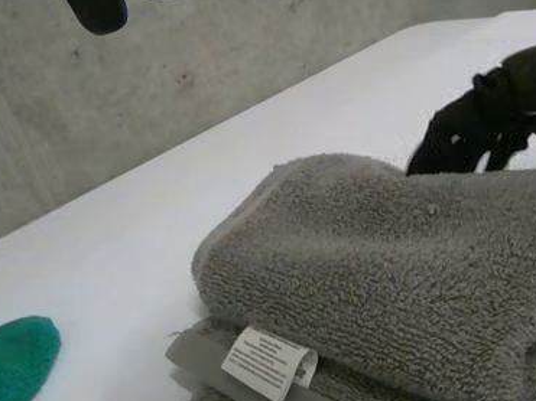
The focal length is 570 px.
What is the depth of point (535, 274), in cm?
20.6
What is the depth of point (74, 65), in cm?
64.8
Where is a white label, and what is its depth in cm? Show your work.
Pixel: (265, 361)
Opposite edges: (257, 389), (285, 339)
Span in the image = √((285 − 257)² + (389 − 339)²) = 57 px
True span ≈ 2.3 cm
Distance = focal length × true span ÷ span in the image = 570 × 2.3 ÷ 57 = 23.0 cm
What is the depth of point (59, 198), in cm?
65.6
